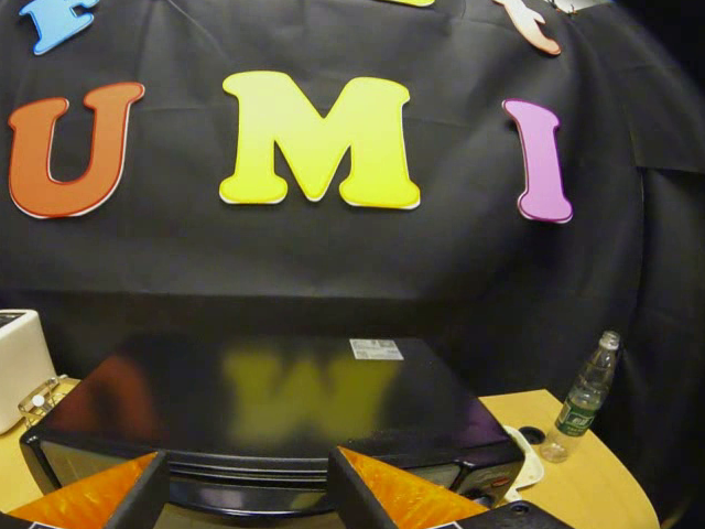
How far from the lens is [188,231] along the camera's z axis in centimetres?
48.7

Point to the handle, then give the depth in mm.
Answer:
(240,503), 121 mm

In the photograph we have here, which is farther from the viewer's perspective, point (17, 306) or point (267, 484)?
point (17, 306)

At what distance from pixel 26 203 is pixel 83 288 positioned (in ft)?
0.732

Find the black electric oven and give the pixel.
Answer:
[258,403]

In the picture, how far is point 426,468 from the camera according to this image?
0.152m

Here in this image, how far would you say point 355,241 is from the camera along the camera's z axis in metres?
0.542

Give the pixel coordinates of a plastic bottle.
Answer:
(579, 400)

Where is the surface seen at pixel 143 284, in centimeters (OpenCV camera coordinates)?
(-31.6, 2.9, 46.8)

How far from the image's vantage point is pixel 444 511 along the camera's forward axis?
0.082 meters

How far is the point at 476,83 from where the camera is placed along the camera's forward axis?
0.605 m

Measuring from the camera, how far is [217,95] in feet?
1.642

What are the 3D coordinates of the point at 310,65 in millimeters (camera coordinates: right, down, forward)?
(-44, -407, 538)

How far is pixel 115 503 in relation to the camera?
66 mm

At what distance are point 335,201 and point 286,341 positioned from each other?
0.299m

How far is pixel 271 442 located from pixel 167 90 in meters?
0.612

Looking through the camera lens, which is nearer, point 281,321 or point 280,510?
point 280,510

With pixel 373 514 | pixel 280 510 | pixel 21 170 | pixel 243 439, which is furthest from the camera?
pixel 21 170

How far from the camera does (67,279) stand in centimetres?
43.5

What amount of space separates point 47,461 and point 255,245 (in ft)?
1.410
